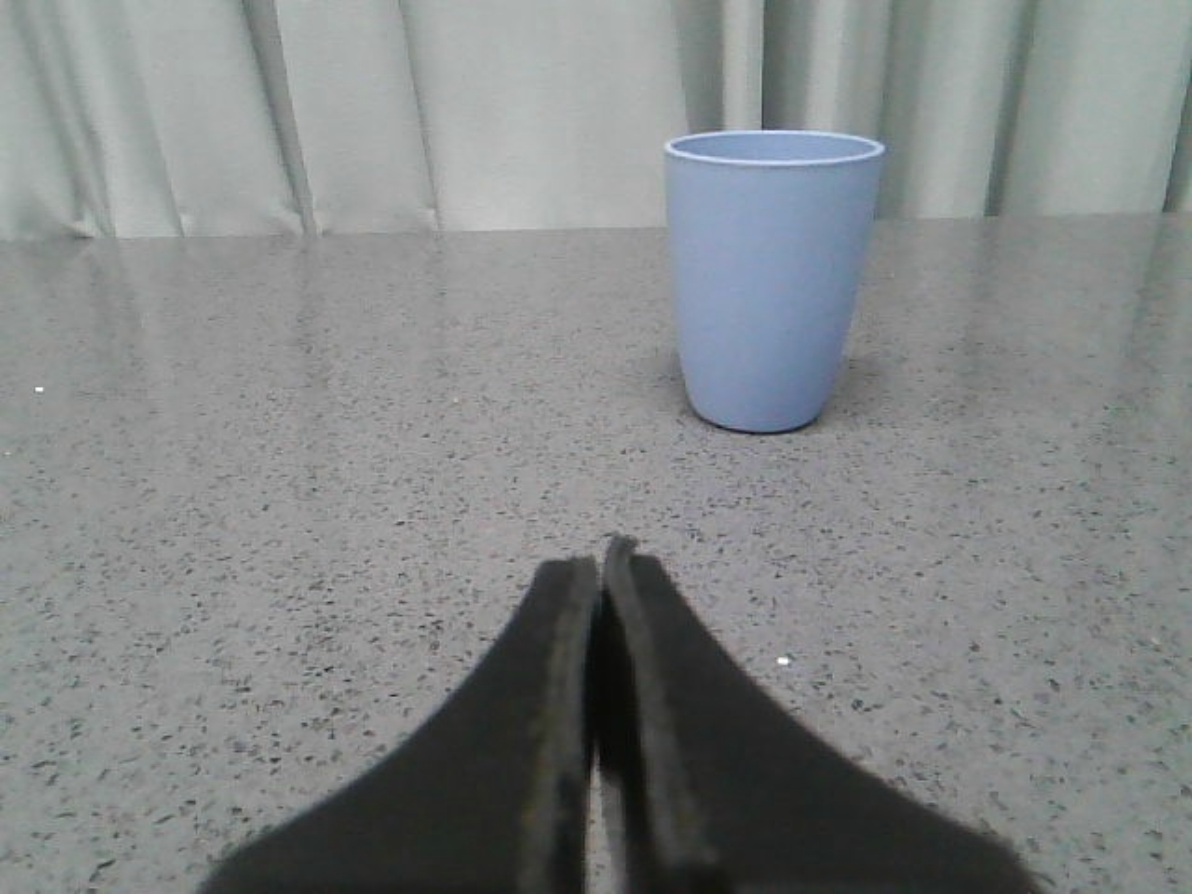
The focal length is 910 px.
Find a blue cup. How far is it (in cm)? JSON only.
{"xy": [768, 280], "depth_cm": 31.8}
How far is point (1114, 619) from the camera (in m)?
0.25
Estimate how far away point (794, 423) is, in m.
0.35
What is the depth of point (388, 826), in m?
0.06
